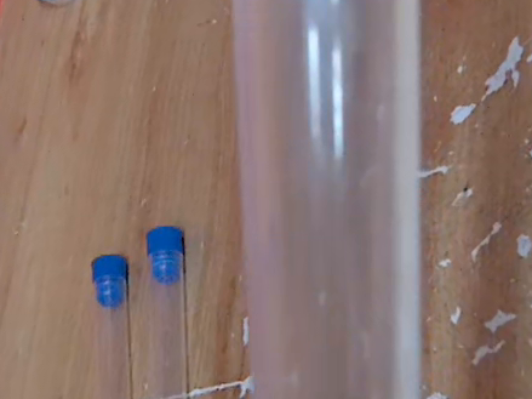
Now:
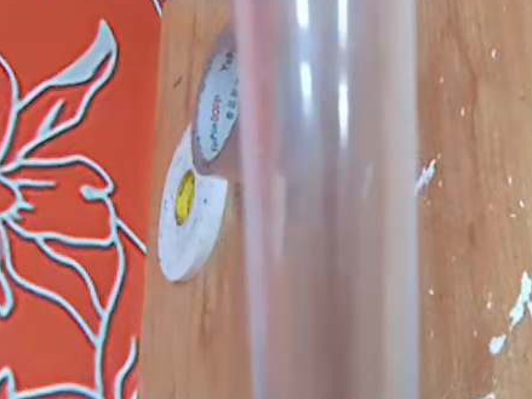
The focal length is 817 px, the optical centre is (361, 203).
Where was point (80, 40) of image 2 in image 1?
out of view
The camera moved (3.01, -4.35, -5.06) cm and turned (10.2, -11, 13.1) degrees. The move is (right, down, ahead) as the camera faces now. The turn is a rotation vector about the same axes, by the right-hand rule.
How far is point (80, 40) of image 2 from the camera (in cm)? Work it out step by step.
In image 1: out of view, so can't triangulate
Depth ≈ 83.5 cm
